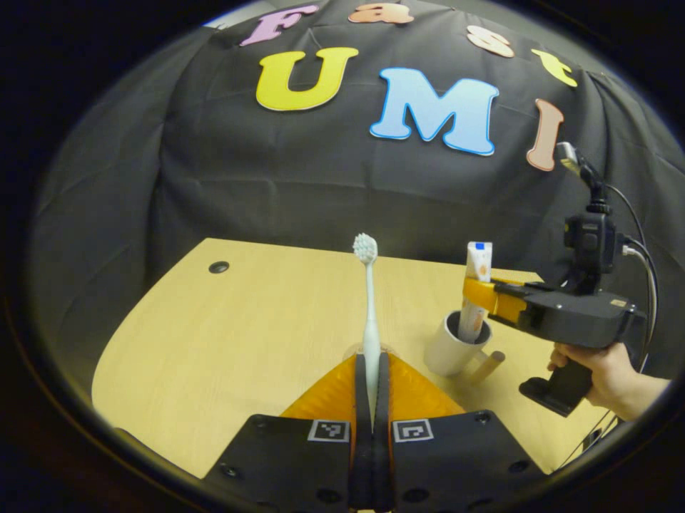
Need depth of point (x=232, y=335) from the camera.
Looks like 390 millimeters.
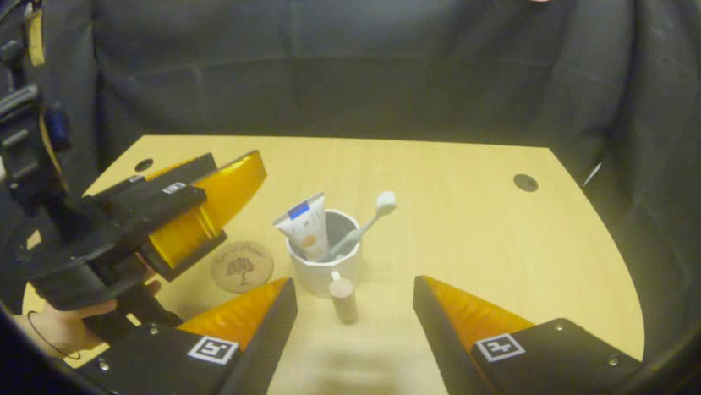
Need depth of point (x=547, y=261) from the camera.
Looks like 305 millimeters.
